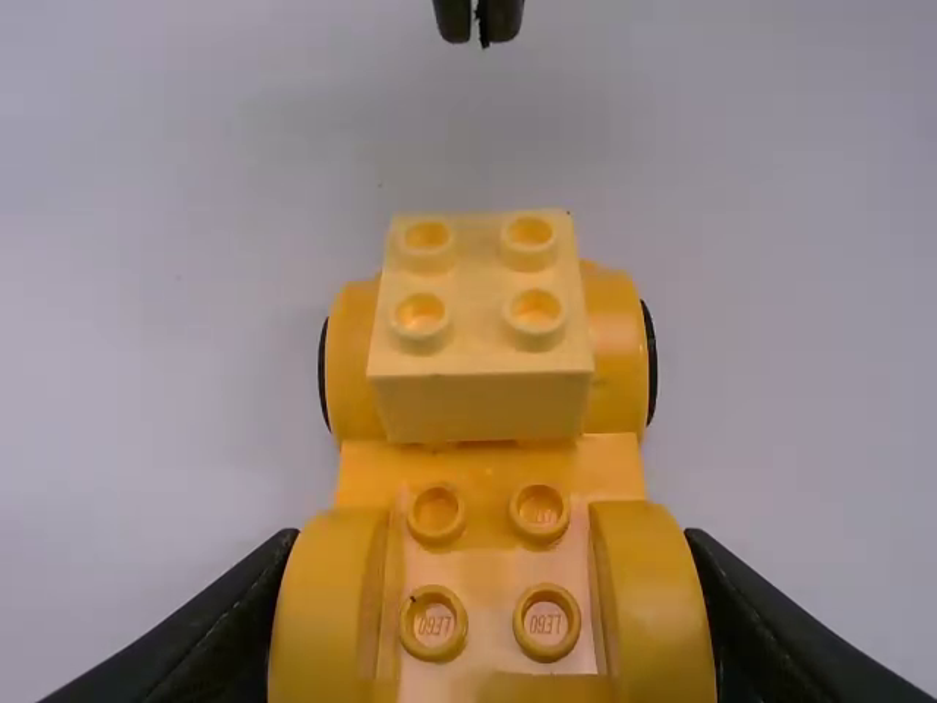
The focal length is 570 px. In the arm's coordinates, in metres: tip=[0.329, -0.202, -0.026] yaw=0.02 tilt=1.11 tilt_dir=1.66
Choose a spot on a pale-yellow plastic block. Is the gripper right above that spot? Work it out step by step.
Pale-yellow plastic block: pixel (479, 355)
Where the gripper would land: (484, 564)
Gap right in the image ≈ 0.004 m
Gap up in the image ≈ 0.020 m
Image right, in the arm's axes = (cos(yaw), sin(yaw)) = (cos(0.02), sin(0.02)) = (1.000, 0.020)
Image up, in the arm's axes = (-sin(yaw), cos(yaw)) = (-0.020, 1.000)
Move = gap right × image right + gap up × image up = 0.004 × (1.000, 0.020) + 0.020 × (-0.020, 1.000) = (0.004, 0.020) m
New position = tip + move = (0.329, -0.202) + (0.004, 0.020) = (0.333, -0.182) m
Length of the move = √(0.004² + 0.020²) = 0.02040 m
Lined up (within 0.02 m)? 0.02040 ≥ 0.02, so no
